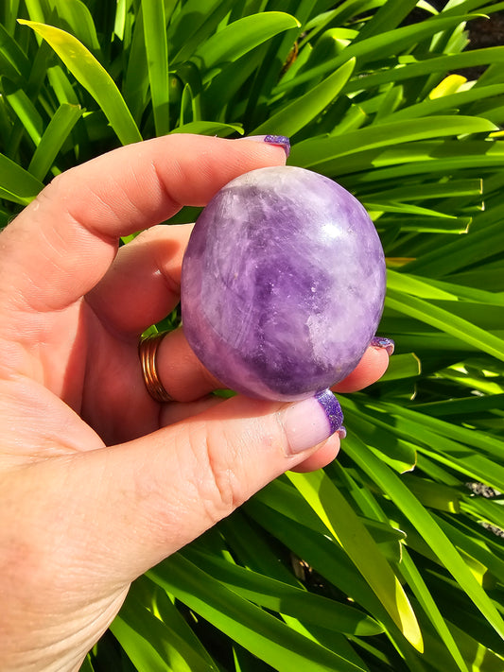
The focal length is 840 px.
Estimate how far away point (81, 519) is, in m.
0.211
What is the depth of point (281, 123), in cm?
29.3
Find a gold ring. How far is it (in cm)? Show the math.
Location: (150, 367)
Endpoints: (148, 336), (158, 401)
Size in the image = √((158 − 148)² + (401 − 336)²) = 66 px
True size ≈ 2.2 cm
Distance = focal length × true size / size in the image = 840 × 2.2 / 66 = 28.0 cm
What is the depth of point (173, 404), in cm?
28.9
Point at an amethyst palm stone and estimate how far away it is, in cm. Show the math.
Location: (282, 284)
Endpoints: (269, 397), (295, 168)
Size in the image = √((295 − 269)² + (397 − 168)²) = 230 px
True size ≈ 5.9 cm
Distance = focal length × true size / size in the image = 840 × 5.9 / 230 = 21.5 cm
